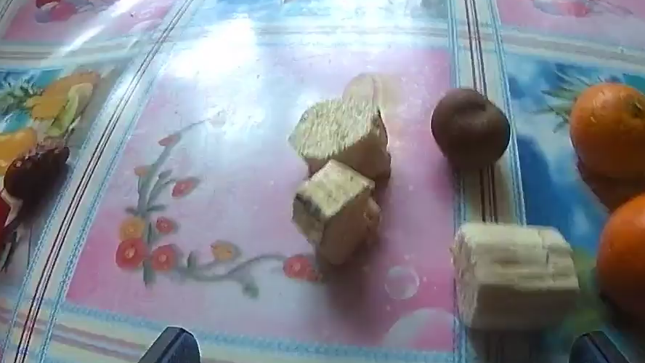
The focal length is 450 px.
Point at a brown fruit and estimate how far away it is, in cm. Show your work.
Pixel: (471, 131)
Endpoints: (439, 100), (497, 159)
Size in the image = sqrt((497 - 439)^2 + (159 - 100)^2) = 83 px
Actual size ≈ 2.5 cm
Depth = focal length * actual size / size in the image = 450 * 2.5 / 83 = 13.6 cm
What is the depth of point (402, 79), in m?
0.167
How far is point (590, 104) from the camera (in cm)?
13.2
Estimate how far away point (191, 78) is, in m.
0.172
